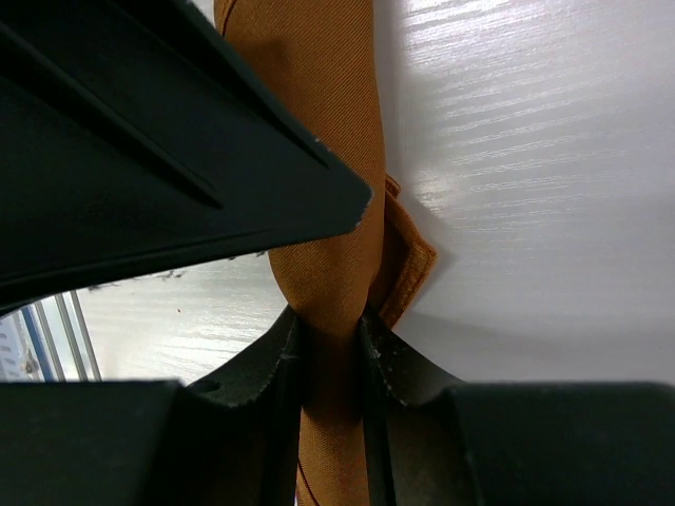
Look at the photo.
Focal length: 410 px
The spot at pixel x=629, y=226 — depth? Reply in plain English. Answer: From where the picture was taken, the spot at pixel x=629, y=226 is about 10.5 cm away.
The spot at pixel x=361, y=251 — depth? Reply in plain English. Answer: From where the picture was taken, the spot at pixel x=361, y=251 is about 11.5 cm away.
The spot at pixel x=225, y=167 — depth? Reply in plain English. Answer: From where the picture was taken, the spot at pixel x=225, y=167 is about 7.5 cm away.
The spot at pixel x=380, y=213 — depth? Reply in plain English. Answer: From where the picture was taken, the spot at pixel x=380, y=213 is about 12.2 cm away.
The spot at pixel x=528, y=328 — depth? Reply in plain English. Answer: From where the picture was taken, the spot at pixel x=528, y=328 is about 12.4 cm away.
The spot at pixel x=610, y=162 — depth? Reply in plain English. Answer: From where the picture was taken, the spot at pixel x=610, y=162 is about 10.3 cm away.
